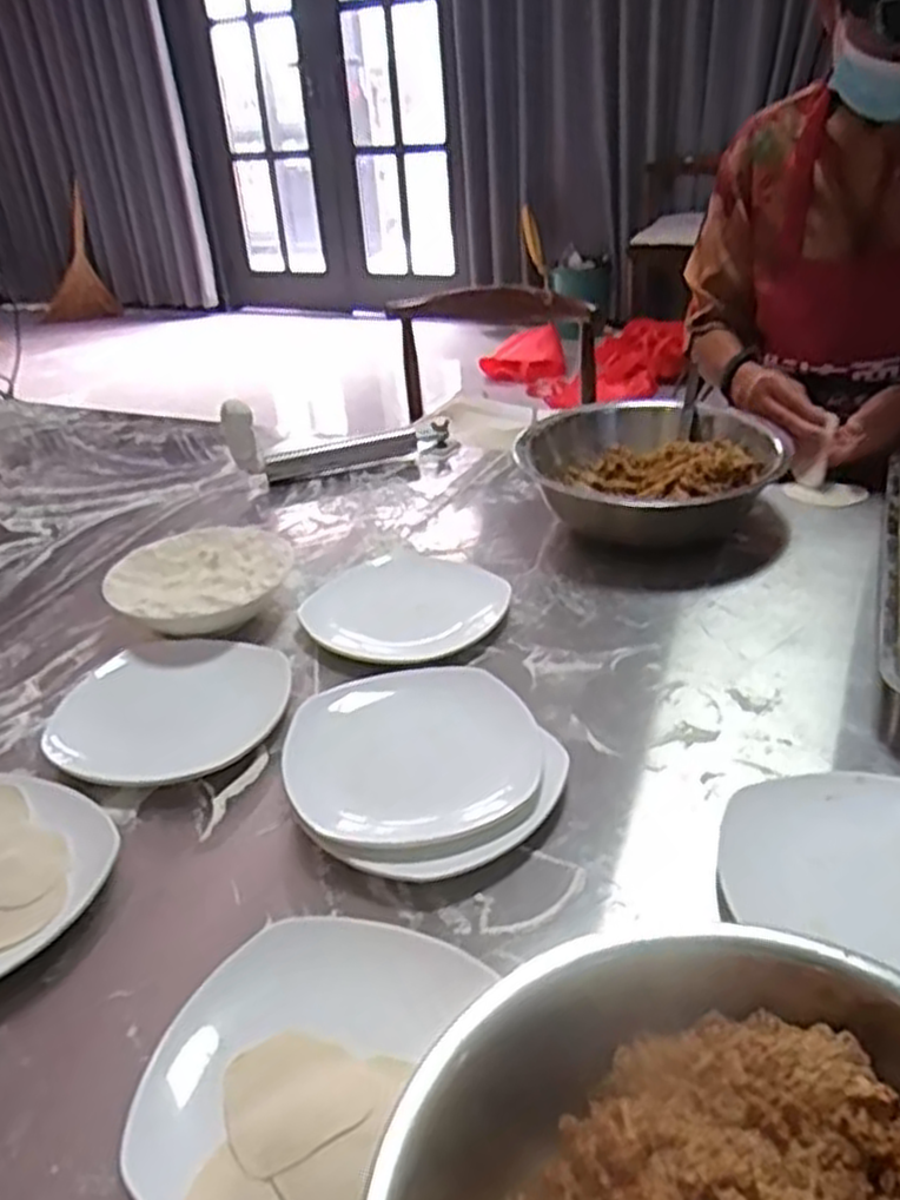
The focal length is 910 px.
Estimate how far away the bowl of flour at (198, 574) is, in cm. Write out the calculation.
Opposite edges: (102, 594), (294, 563)
Physical size ≈ 18.9 cm
Apparent size = √((294 − 102)² + (594 − 563)²) = 194 px
Depth = focal length × physical size / apparent size = 910 × 18.9 / 194 = 88.7 cm
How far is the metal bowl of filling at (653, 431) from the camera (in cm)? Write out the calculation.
Opposite edges: (515, 445), (786, 473)
Physical size ≈ 29.6 cm
Apparent size = √((786 − 515)² + (473 − 445)²) = 272 px
Depth = focal length × physical size / apparent size = 910 × 29.6 / 272 = 99.0 cm
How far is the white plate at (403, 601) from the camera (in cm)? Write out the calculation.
Opposite edges: (315, 590), (495, 628)
Physical size ≈ 17.3 cm
Apparent size = √((495 − 315)² + (628 − 590)²) = 184 px
Depth = focal length × physical size / apparent size = 910 × 17.3 / 184 = 85.6 cm
